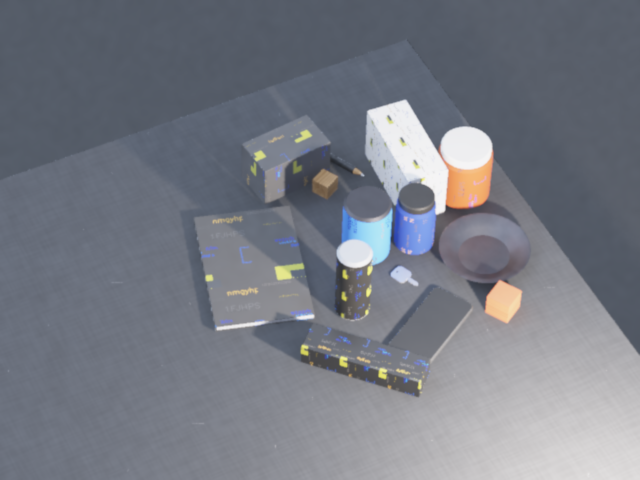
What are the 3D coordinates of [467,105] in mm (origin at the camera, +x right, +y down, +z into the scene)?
(296, -270, 4911)

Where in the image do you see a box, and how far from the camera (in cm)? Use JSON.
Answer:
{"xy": [365, 360], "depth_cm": 360.5}

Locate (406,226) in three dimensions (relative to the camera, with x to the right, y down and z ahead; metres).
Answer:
(0.132, -0.021, 3.738)

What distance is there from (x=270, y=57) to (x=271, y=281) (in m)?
1.32

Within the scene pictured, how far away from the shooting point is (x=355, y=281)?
3.63 m

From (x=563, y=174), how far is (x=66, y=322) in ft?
4.67

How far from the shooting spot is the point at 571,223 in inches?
185.53

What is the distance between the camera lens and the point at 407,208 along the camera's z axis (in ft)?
12.17

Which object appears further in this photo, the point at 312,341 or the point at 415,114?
the point at 415,114

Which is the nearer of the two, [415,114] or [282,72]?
[415,114]

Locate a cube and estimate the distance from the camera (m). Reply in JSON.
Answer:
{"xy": [503, 301], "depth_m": 3.684}

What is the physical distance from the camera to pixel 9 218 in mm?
3822

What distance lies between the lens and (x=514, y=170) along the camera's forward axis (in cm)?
479.9

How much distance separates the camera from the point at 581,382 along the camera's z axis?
3635 mm

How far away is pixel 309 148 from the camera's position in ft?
12.55

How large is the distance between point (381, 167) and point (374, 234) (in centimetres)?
18.4

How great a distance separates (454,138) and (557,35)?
4.272ft

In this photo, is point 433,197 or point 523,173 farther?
point 523,173

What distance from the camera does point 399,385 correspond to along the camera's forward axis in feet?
11.83
